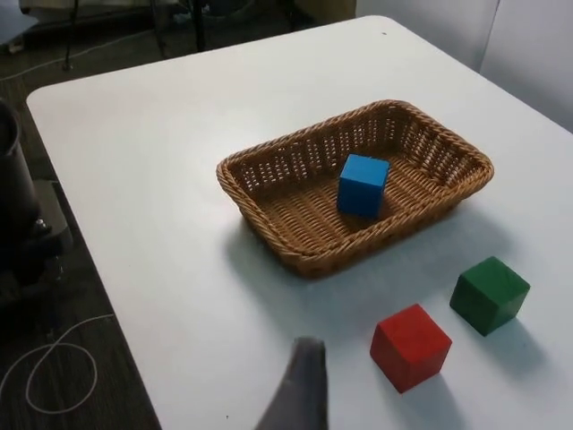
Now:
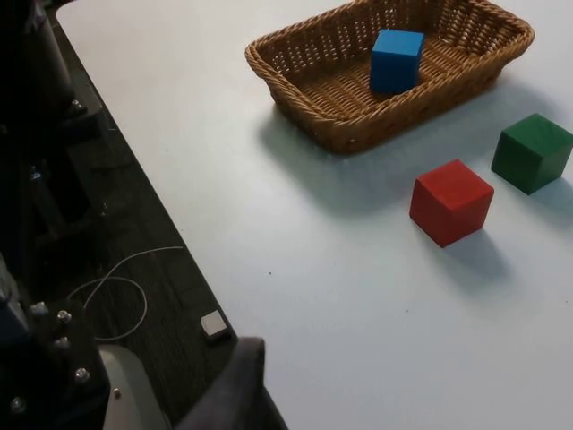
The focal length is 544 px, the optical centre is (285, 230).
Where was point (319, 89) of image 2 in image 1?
[288, 205]
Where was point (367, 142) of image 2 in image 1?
[332, 269]
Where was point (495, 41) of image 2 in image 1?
[457, 170]
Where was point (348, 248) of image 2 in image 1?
hidden
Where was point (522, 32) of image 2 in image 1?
[482, 167]
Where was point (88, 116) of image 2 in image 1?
[52, 236]
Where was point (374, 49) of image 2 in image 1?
[342, 175]
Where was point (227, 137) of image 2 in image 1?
[193, 251]
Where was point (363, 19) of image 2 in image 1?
[332, 137]
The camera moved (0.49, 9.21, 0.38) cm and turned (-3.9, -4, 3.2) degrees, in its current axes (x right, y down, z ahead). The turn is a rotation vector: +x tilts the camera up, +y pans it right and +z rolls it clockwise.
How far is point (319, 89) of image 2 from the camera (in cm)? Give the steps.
Match in image 1: (288, 205)
Lens distortion: small
Without the rotation = (288, 205) rotated by (3.9, 4, -3.2) degrees = (324, 166)
Shift in y = 166 − 89 = 77 px
Pixels from centre = 166 − 230 = -64 px
Depth = (focal length × move down − pixels from centre × move ahead) ÷ shift = (544 × 9.21 − (-64) × 0.38) ÷ 77 = (5010.24 − (-24.32)) ÷ 77 = 5034.56 ÷ 77 = 65.4 cm
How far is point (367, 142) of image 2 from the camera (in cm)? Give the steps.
Match in image 1: (332, 269)
Lens distortion: small
Without the rotation = (332, 269) rotated by (3.9, 4, -3.2) degrees = (371, 228)
Shift in y = 228 − 142 = 86 px
Pixels from centre = 228 − 230 = -2 px
Depth = (focal length × move down − pixels from centre × move ahead) ÷ shift = (544 × 9.21 − (-2) × 0.38) ÷ 86 = (5010.24 − (-0.76)) ÷ 86 = 5011 ÷ 86 = 58.3 cm
